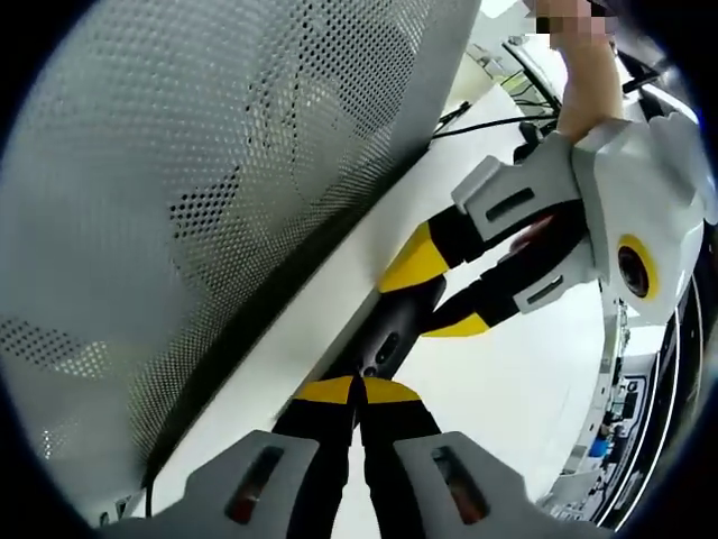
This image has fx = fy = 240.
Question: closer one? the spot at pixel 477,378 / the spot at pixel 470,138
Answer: The spot at pixel 477,378.

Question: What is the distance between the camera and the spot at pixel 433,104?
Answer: 15.9 cm.

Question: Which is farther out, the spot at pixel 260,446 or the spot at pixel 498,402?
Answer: The spot at pixel 498,402.

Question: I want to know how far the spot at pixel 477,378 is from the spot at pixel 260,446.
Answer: 20.0 cm.

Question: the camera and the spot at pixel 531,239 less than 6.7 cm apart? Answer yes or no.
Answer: No.

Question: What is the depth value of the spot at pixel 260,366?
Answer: 11.9 cm.

